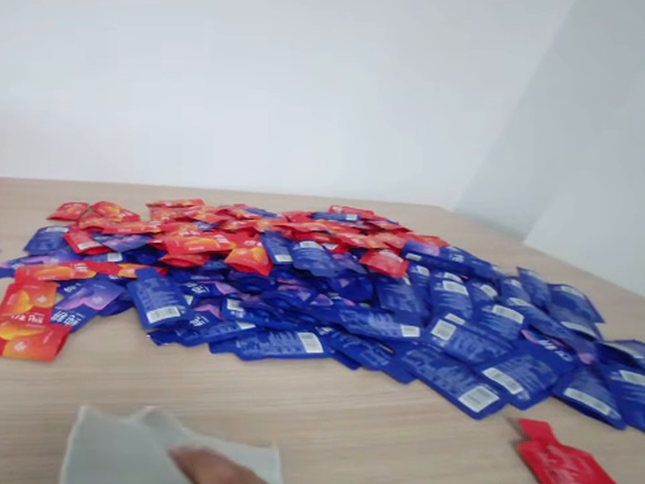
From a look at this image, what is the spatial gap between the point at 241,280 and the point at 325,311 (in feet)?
0.398

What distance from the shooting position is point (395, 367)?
542 millimetres

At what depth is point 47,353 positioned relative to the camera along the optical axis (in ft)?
1.271

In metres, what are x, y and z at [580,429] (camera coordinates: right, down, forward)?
(0.243, 0.250, 0.532)

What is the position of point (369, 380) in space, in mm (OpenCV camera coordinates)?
(43, 203, 511)

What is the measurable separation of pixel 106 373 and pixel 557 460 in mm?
429

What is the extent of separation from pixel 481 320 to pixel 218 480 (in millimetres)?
500

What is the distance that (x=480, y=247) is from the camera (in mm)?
1224

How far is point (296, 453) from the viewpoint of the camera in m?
0.378

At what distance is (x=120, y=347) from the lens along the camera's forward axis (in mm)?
440

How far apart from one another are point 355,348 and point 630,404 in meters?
0.293

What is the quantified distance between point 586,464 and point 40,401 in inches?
19.68

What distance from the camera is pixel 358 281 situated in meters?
0.662

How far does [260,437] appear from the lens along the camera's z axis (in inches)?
14.99

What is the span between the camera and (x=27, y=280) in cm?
48.3

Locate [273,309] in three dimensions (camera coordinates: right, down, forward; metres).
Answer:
(-0.067, 0.115, 0.551)

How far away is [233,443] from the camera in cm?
36.2
